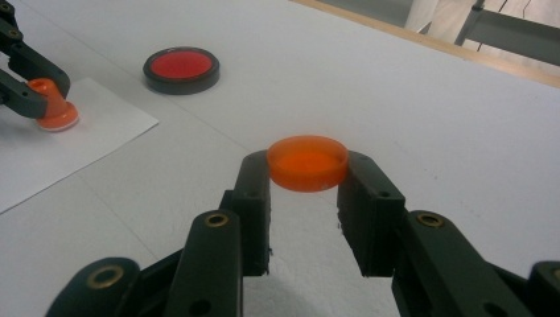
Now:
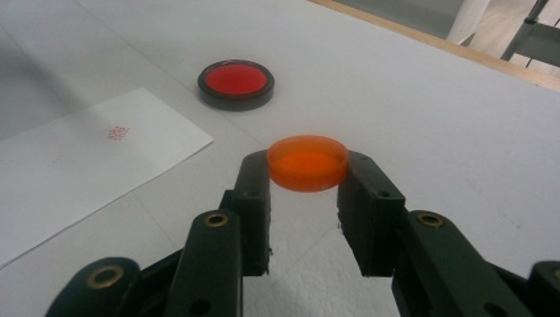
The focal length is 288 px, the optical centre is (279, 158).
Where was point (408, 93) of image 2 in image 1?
[350, 70]
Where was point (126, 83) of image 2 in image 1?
[69, 74]
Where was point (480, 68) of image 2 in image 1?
[418, 46]
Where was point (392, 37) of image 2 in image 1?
[339, 21]
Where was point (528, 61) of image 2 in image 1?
[479, 45]
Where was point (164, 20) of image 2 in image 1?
[111, 12]
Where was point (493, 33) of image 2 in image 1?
[448, 21]
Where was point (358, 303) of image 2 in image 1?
[291, 253]
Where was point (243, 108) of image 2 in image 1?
[189, 92]
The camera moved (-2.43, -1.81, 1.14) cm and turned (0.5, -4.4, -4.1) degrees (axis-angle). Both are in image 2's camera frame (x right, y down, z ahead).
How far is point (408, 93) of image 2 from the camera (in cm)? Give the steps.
Match in image 1: (350, 70)
Lens distortion: small
Without the rotation = (350, 70) rotated by (-0.5, 4.4, 4.1) degrees = (380, 77)
Parallax in x = 380 − 408 = -28 px
Pixels from centre = 380 − 279 = 101 px
Depth = (focal length × move right − pixels from centre × move ahead) / parallax = (288 × (-2.43) − 101 × 1.14) / (-28) = (-699.84 − 115.14) / (-28) = -814.98 / (-28) = 29.1 cm
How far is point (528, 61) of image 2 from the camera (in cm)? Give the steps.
Match in image 1: (479, 45)
Lens distortion: small
Without the rotation = (479, 45) rotated by (-0.5, 4.4, 4.1) degrees = (521, 57)
Parallax in x = 521 − 528 = -7 px, too small to triangulate
Depth by eye ≈ 133.7 cm
